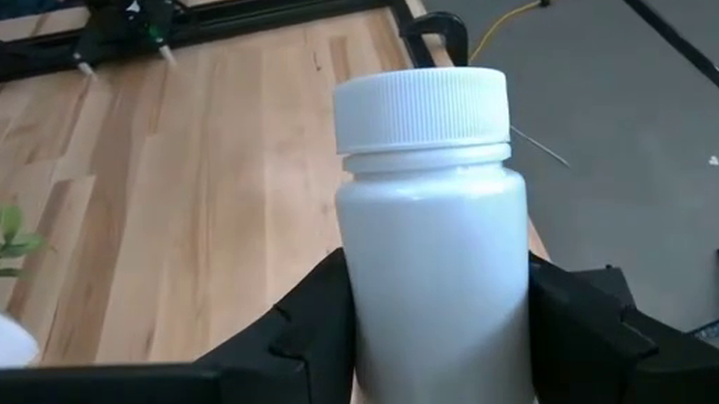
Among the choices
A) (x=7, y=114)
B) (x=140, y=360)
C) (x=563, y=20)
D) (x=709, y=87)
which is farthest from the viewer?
(x=563, y=20)

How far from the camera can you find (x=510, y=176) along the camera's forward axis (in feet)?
0.269

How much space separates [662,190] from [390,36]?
3.843 ft

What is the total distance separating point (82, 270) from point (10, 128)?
10.71 inches

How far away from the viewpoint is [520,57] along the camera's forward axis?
5.910 feet

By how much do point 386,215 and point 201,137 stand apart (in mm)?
466

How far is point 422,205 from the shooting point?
7.6 cm

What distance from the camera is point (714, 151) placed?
136.5cm

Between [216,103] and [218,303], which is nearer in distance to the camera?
[218,303]

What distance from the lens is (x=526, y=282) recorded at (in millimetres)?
86

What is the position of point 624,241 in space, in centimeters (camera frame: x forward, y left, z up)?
(123.0, -75.9, -11.4)

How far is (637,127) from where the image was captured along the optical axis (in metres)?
1.478

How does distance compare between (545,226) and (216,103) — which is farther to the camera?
(545,226)

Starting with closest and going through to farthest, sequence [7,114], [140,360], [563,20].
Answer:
[140,360] < [7,114] < [563,20]

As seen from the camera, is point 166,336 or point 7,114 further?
point 7,114

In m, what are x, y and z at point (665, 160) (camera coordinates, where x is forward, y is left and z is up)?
(1.375, -0.992, 0.133)

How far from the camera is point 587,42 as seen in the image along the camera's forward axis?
1.801 meters

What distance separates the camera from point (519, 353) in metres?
0.084

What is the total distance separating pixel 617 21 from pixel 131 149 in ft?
6.752

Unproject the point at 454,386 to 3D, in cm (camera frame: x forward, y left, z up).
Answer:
(8.0, -1.7, -3.3)

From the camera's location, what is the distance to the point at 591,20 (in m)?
1.891

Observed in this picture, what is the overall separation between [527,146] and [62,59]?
4.279 ft

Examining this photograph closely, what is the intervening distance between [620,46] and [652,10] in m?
0.330
